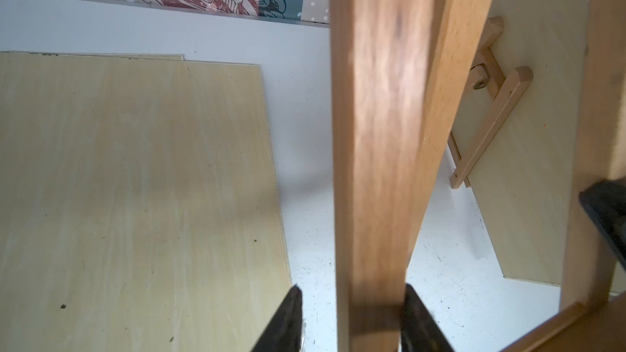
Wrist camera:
**Question:** Compared with the jaws, is the board at (143, 274) on the left or the right? Tell me briefly.
**Answer:** The board at (143, 274)? left.

**Question:** How much does the wrist need to advance for the fingertips to be even with the board at (143, 274)? Tell me briefly.
**Answer:** 12.4 cm forward.

